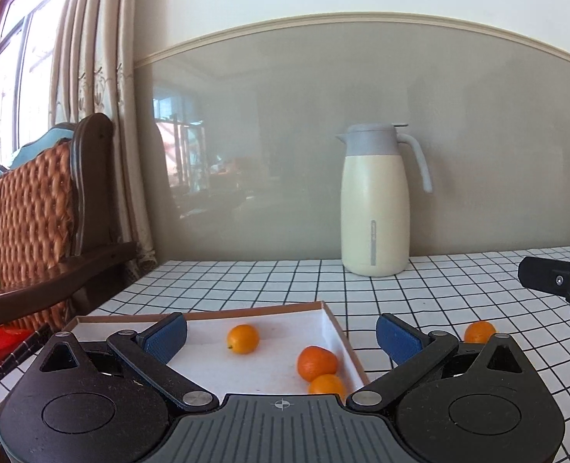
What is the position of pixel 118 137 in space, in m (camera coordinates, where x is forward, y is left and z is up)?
(0.620, 0.420, 0.244)

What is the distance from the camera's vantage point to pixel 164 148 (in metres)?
0.663

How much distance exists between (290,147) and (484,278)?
0.475 m

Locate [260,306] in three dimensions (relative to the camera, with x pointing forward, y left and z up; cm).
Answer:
(43.1, 3.8, -11.4)

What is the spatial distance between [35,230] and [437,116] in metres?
0.996

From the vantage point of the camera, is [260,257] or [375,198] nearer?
[375,198]

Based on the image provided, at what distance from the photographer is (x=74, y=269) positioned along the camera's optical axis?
1.441ft

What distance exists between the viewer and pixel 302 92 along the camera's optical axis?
22.89 inches

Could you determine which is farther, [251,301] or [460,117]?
[460,117]

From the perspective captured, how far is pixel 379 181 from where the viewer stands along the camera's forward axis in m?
0.467

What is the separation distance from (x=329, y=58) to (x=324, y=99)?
0.101 meters

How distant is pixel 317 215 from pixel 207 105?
36.7cm

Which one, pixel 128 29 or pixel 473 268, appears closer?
pixel 473 268

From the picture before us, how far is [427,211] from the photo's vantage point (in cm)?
58.3

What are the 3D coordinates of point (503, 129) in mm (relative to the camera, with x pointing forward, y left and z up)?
(505, -514, 249)

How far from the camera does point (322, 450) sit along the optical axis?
0.141ft

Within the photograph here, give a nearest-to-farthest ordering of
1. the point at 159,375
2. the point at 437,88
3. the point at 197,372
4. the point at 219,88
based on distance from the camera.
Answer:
the point at 159,375 < the point at 197,372 < the point at 437,88 < the point at 219,88

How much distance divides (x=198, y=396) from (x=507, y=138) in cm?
75.5

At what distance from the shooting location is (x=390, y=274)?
1.617 feet

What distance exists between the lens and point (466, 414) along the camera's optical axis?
46 mm

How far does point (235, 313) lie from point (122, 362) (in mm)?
257

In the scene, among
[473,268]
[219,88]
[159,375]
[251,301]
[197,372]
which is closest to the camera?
[159,375]

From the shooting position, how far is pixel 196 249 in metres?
0.701
